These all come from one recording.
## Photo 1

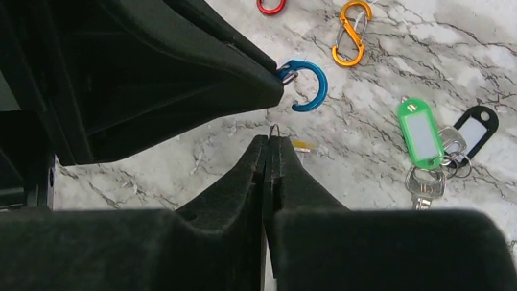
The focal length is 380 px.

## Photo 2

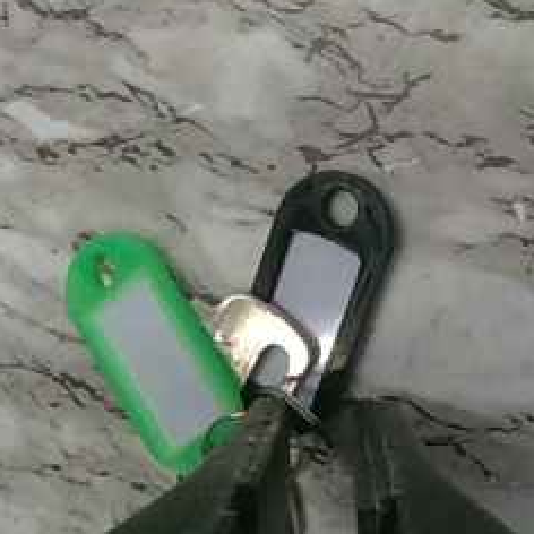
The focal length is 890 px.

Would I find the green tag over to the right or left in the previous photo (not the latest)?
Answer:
Right.
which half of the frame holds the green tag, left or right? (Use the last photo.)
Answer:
Left.
